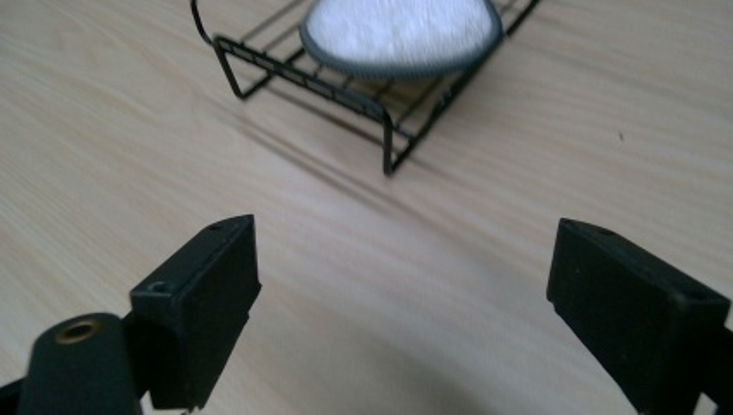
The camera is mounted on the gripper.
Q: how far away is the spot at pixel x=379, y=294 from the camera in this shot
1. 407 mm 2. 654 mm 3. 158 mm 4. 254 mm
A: 3. 158 mm
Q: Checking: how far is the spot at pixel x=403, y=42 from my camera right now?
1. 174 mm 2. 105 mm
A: 1. 174 mm
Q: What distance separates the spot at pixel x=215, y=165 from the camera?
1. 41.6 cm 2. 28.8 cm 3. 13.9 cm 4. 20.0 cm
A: 4. 20.0 cm
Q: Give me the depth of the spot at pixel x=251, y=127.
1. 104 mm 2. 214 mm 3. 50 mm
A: 2. 214 mm
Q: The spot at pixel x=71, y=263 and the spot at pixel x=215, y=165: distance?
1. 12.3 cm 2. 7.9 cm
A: 2. 7.9 cm
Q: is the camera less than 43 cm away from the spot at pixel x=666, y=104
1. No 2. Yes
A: 2. Yes
